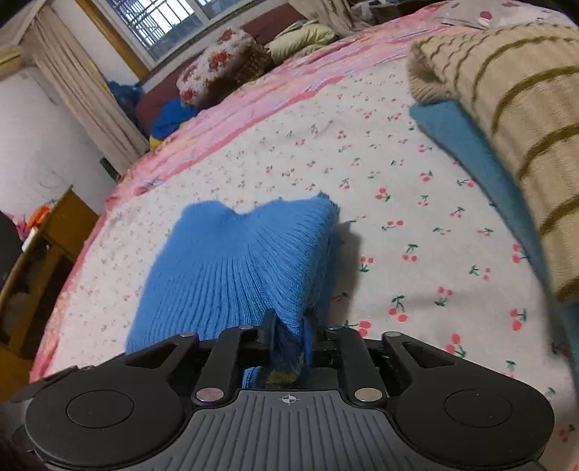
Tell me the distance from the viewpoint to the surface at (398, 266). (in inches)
7.0 in
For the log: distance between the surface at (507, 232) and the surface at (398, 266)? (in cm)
8.8 cm
